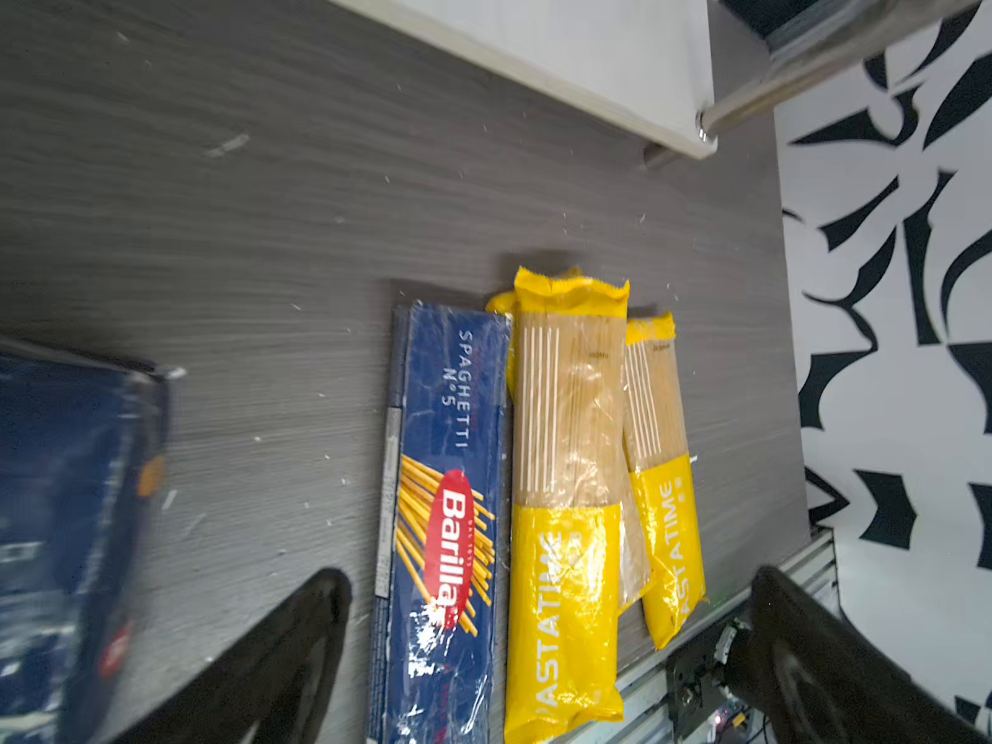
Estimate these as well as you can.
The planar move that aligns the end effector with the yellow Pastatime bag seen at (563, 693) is 1.6 centimetres to the right and 23.0 centimetres down.
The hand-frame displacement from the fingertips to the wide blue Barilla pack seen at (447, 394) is 5.5 centimetres to the left, 4.1 centimetres down and 14.9 centimetres forward.
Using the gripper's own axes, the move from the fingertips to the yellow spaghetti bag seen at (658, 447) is 11.1 centimetres to the right, 15.7 centimetres down and 24.9 centimetres forward.
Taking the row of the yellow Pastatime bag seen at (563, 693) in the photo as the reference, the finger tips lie above it.
